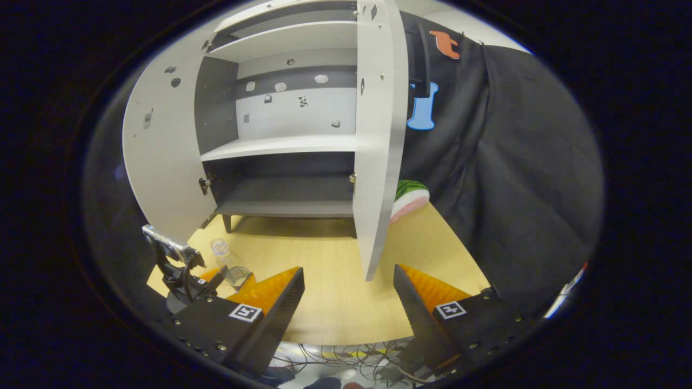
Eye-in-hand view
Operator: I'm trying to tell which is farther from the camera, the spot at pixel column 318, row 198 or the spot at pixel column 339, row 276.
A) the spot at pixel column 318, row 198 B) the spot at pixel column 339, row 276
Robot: A) the spot at pixel column 318, row 198
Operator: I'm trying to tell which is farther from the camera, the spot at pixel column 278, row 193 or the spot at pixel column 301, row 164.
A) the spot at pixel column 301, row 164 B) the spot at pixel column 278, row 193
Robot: A) the spot at pixel column 301, row 164
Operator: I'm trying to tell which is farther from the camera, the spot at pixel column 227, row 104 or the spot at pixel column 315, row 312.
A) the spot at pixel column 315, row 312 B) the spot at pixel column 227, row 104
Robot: B) the spot at pixel column 227, row 104
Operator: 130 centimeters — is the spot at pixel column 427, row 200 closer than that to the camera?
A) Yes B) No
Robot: A) Yes
